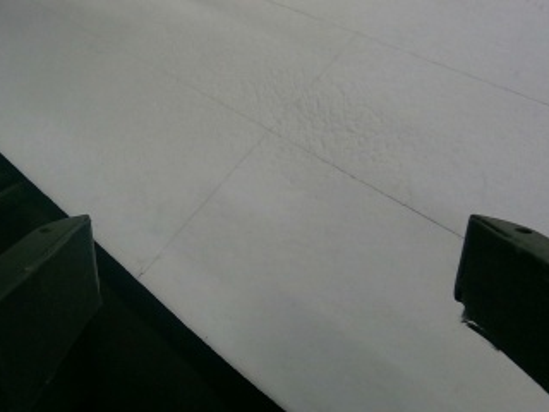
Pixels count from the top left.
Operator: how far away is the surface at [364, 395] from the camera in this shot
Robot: About 15.4 centimetres.
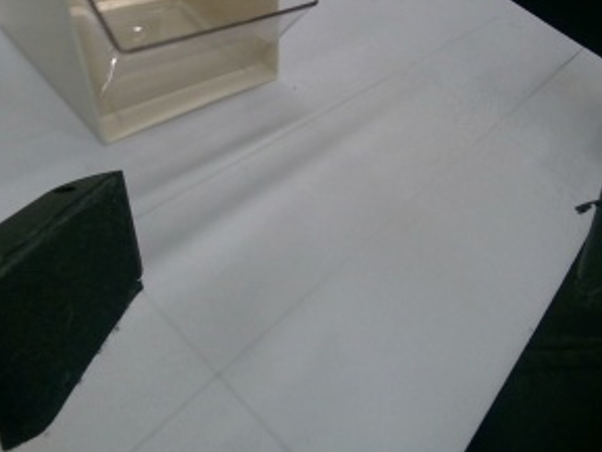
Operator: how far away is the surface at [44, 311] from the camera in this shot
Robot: About 6.7 centimetres.
